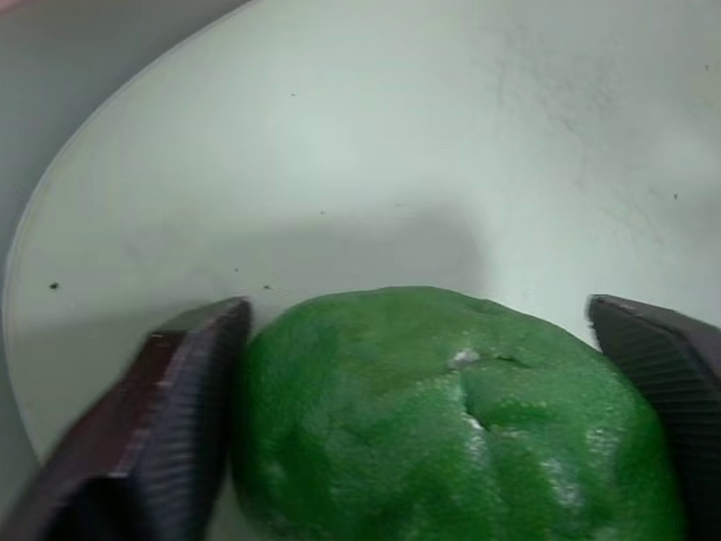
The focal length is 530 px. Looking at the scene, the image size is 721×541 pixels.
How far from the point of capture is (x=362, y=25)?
140mm

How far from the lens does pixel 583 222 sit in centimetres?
15.4

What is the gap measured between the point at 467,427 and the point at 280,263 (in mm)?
66

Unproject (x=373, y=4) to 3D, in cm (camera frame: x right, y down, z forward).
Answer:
(0.4, -7.3, 14.3)

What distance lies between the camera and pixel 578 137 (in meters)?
0.16

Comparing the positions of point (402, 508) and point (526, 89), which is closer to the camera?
point (402, 508)

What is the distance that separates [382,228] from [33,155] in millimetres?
75

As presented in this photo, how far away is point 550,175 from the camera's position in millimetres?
154

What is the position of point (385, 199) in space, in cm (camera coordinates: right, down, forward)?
(0.6, -1.7, 12.9)

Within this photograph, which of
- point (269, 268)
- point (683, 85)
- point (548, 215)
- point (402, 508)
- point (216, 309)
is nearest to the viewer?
point (402, 508)

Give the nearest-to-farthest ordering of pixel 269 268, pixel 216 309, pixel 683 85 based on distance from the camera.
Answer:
pixel 216 309
pixel 269 268
pixel 683 85

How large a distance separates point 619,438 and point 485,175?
92 mm

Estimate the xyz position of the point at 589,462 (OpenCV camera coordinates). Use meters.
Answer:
(0.027, 0.023, 0.061)

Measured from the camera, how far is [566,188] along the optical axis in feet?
0.51

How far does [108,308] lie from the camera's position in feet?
0.34

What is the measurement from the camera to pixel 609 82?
0.17 meters

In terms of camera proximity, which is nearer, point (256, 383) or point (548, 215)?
point (256, 383)

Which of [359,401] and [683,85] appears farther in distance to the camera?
[683,85]

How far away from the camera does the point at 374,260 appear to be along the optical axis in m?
0.12

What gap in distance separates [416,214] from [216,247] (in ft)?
0.16

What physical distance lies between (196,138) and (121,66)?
0.073ft

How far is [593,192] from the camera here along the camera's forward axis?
159 millimetres

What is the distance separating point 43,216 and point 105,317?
2.3cm
